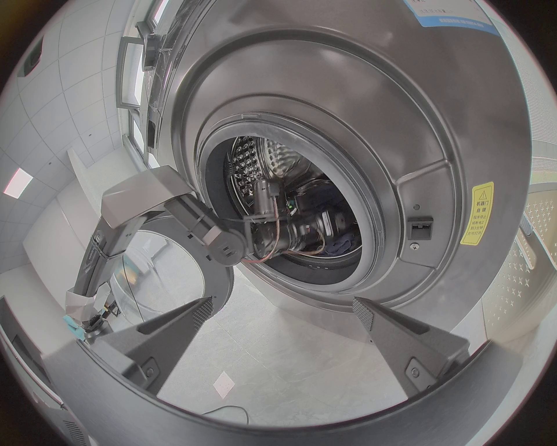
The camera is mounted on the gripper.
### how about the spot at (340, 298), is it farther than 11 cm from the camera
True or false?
True

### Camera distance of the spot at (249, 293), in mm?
That's 816 mm.

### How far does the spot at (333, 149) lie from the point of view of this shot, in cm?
10.5 cm from the camera.

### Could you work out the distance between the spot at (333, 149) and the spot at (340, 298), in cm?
Approximately 25.6 cm.

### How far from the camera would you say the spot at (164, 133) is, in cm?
Around 21.1 cm.

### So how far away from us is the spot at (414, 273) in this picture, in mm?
Looks like 127 mm.

